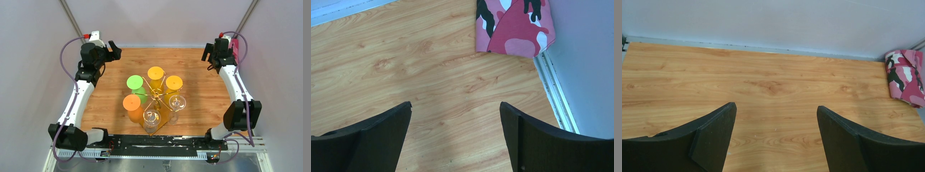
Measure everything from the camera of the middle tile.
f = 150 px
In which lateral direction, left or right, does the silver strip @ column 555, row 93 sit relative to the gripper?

I'm going with right.

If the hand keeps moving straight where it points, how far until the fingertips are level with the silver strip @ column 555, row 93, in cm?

Approx. 14.8 cm.

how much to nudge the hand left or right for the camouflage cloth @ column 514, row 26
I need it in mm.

That's 121 mm right.

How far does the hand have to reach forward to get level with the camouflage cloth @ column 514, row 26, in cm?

22.8 cm from the fingertips.

